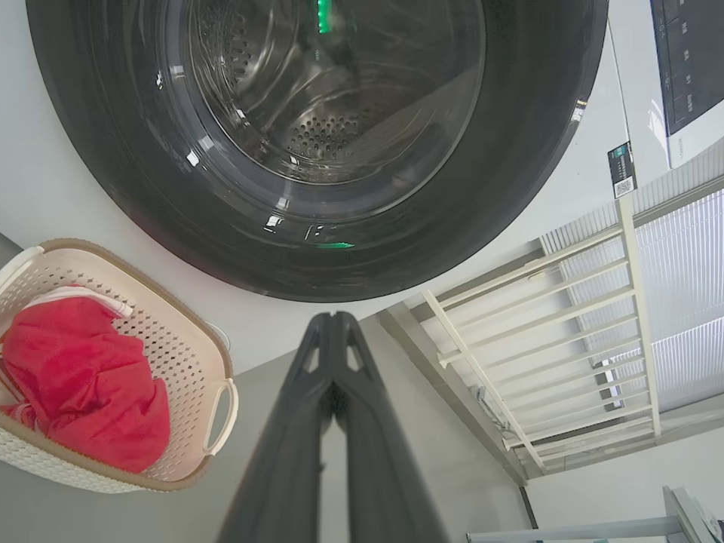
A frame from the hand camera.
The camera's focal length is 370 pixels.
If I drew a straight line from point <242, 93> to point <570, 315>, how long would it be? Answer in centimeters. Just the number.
182.2
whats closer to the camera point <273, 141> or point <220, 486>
point <273, 141>
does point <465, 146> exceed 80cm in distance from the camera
No.
